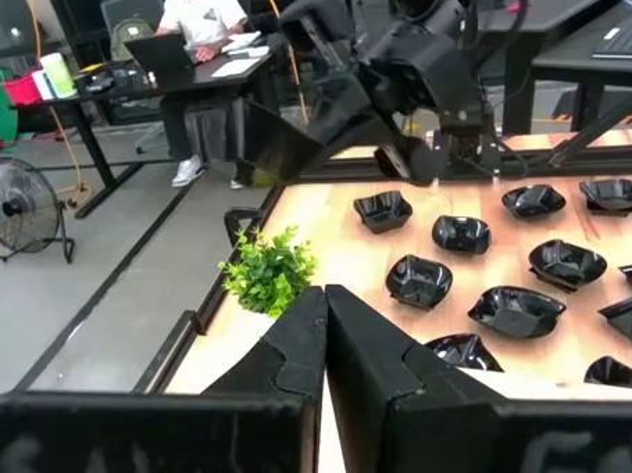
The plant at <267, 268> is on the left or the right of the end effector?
left

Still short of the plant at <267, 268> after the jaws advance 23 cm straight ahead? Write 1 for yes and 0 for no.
1

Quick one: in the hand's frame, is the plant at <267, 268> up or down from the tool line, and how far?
down by 17.8 cm

